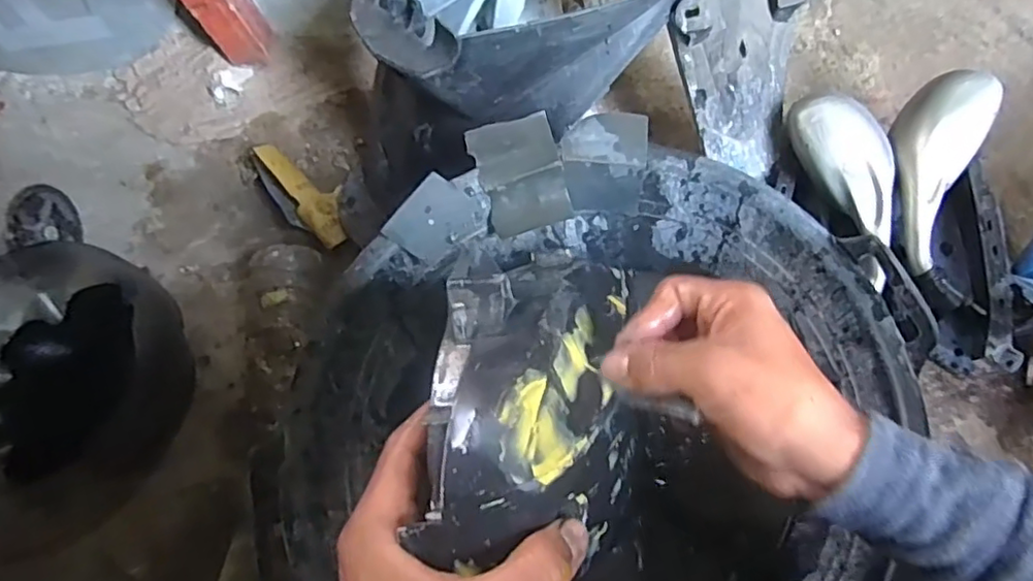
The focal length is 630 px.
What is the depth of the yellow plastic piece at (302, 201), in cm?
80.3
